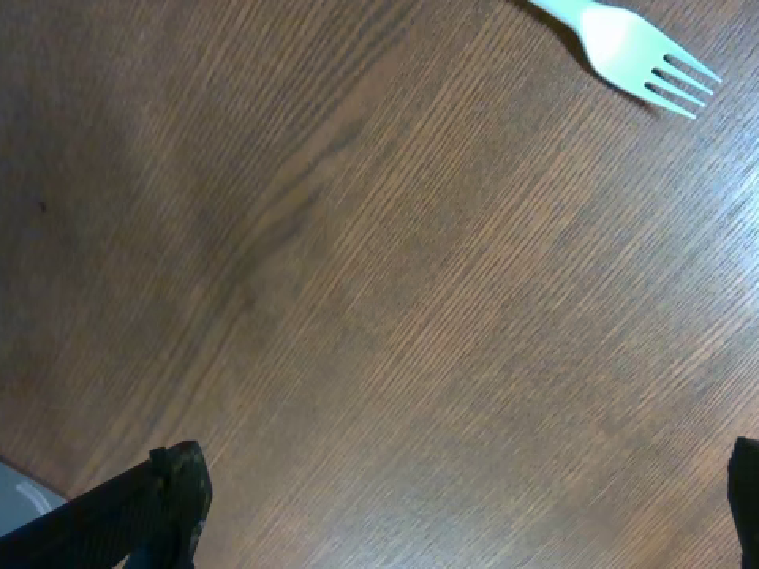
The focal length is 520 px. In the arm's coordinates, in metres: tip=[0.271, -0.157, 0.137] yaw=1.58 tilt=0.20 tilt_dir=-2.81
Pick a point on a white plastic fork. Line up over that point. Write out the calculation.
White plastic fork: pixel (630, 49)
Where the gripper would land: (477, 282)
Gap right in the picture ≈ 0.060 m
Gap up in the picture ≈ 0.099 m
Picture right, in the arm's axes = (cos(yaw), sin(yaw)) = (cos(1.58), sin(1.58)) = (-0.009, 1.000)
Picture up, in the arm's axes = (-sin(yaw), cos(yaw)) = (-1.000, -0.009)
Move = gap right × picture right + gap up × picture up = 0.060 × (-0.009, 1.000) + 0.099 × (-1.000, -0.009) = (-0.100, 0.059) m
Target = tip + move = (0.271, -0.157) + (-0.100, 0.059) = (0.171, -0.098) m
Length of the move = √((-0.100)² + 0.059²) = 0.116 m
Lined up to begin with (within 0.02 m)? 0.116 ≥ 0.02, so no
